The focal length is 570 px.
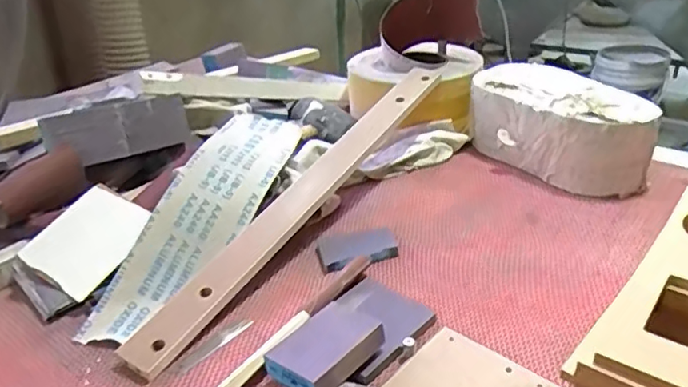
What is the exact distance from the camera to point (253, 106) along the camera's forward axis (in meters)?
1.02

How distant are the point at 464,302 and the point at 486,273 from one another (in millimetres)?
53

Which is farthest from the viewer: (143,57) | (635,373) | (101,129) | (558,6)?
(558,6)

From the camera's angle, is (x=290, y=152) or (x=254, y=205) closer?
(x=254, y=205)

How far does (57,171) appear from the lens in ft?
2.48

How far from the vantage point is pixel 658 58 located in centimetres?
213.7

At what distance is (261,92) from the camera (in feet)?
3.33

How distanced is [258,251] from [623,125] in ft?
1.64

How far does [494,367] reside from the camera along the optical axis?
545 millimetres

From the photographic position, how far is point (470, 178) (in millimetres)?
867

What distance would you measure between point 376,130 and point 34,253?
0.47m

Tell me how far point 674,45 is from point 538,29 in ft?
1.79

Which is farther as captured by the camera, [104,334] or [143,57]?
[143,57]

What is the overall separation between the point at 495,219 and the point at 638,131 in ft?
0.70

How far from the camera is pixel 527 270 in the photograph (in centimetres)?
67.7

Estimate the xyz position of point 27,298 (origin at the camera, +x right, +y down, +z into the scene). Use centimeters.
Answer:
(-37.5, 12.5, 68.1)

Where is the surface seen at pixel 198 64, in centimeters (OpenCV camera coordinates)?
(-35.7, -31.6, 140.5)

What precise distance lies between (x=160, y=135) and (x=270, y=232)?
0.30 metres

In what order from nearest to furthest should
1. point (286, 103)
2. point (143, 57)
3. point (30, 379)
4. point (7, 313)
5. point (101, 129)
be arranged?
point (30, 379), point (7, 313), point (101, 129), point (286, 103), point (143, 57)

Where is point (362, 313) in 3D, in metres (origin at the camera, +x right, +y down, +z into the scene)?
(0.020, 0.126, 0.607)

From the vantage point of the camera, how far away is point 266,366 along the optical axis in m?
0.54

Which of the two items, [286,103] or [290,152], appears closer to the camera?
[290,152]

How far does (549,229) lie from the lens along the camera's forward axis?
0.74 m
